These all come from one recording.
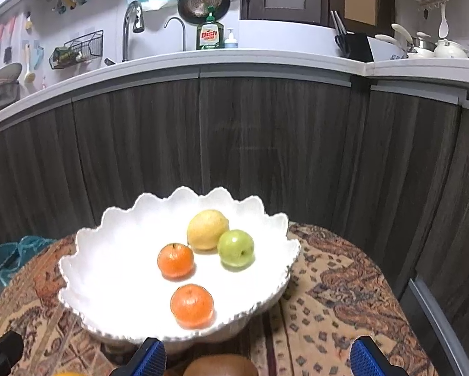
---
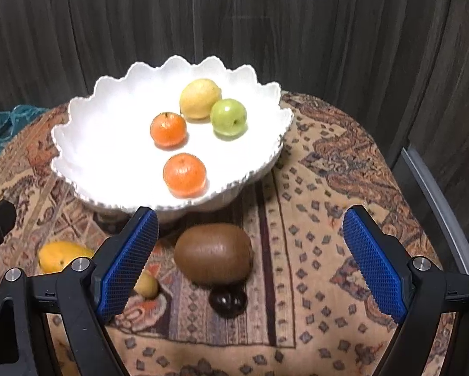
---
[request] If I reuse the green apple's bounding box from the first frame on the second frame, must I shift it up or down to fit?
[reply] up
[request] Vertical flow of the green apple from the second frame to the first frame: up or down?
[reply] down
